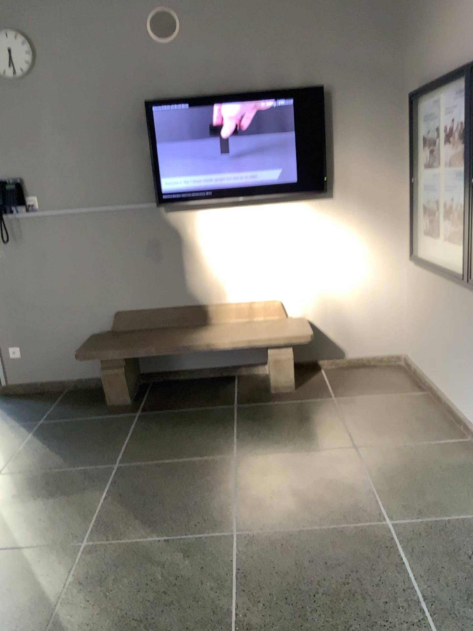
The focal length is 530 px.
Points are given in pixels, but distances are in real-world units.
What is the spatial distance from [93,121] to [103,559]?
294 centimetres

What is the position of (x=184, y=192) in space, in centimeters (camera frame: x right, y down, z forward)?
(-39, -89, 388)

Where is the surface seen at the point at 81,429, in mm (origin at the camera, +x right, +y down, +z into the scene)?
(-1046, 771, 3547)

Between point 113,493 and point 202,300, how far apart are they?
5.86ft

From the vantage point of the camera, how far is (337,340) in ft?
14.0

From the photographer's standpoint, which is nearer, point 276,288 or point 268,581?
point 268,581

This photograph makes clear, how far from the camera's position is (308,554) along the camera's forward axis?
2201 millimetres

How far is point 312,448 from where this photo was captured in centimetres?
303

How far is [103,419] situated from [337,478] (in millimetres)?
1741

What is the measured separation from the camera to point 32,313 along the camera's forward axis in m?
4.20

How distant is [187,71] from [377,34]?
1.34 meters

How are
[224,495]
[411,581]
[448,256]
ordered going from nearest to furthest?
[411,581], [224,495], [448,256]

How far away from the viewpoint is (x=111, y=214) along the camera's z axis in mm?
4016

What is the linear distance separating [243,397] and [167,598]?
185cm

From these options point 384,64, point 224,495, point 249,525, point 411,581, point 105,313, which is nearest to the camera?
point 411,581

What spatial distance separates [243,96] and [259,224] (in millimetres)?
912

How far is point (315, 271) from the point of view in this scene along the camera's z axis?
4.10 meters

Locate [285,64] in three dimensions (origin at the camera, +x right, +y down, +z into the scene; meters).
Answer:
(0.34, -1.76, 3.73)

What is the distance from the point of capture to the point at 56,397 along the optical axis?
164 inches

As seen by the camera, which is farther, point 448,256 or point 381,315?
point 381,315

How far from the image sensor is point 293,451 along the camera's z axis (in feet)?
9.92

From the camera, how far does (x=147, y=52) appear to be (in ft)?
12.2
